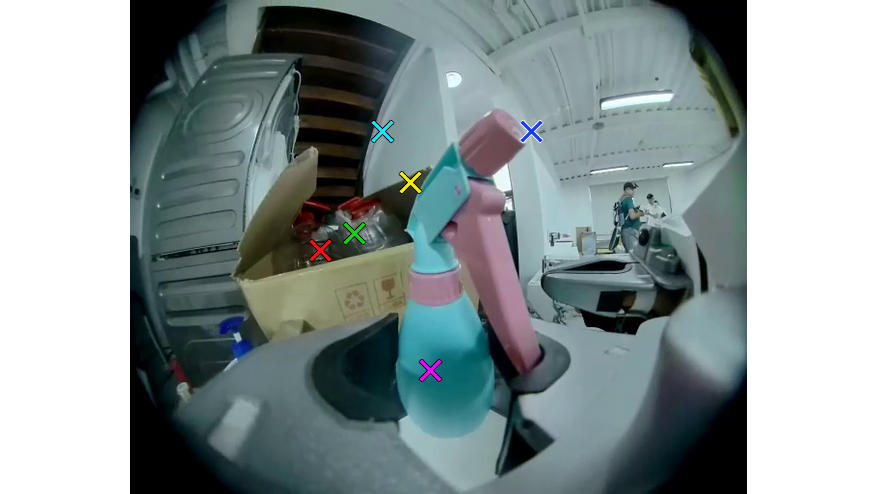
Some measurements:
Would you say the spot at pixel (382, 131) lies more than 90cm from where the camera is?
Yes.
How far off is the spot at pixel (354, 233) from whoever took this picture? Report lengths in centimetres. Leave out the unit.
43.8
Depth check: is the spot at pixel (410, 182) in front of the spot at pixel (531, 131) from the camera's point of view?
Yes.
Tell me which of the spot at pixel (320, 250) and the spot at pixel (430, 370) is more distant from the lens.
spot at pixel (320, 250)
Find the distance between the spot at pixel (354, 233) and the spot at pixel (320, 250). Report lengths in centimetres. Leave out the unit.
12.0
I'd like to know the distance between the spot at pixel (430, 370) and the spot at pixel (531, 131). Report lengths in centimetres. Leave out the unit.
311.3
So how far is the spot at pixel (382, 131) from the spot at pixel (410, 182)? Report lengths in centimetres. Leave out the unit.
161.4
